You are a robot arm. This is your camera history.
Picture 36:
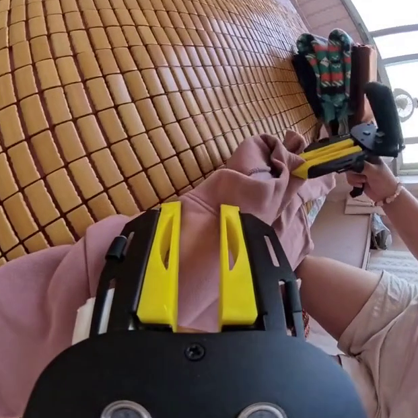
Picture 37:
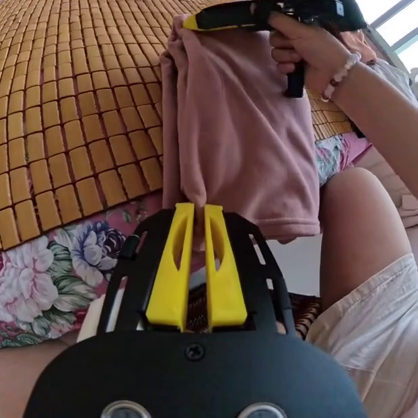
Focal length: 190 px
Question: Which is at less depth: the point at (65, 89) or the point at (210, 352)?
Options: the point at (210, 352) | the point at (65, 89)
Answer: the point at (210, 352)

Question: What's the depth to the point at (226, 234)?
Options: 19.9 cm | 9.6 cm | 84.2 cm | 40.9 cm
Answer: 9.6 cm

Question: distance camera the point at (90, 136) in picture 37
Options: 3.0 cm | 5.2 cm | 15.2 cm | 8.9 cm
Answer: 15.2 cm

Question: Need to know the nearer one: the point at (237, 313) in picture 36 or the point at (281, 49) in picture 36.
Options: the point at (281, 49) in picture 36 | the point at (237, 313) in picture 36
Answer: the point at (237, 313) in picture 36

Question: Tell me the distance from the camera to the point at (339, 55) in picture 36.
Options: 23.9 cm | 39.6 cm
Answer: 39.6 cm

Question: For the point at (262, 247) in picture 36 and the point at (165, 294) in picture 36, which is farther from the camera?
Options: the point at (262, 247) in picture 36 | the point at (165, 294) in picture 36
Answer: the point at (262, 247) in picture 36

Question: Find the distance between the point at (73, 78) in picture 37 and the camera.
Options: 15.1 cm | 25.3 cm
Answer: 15.1 cm

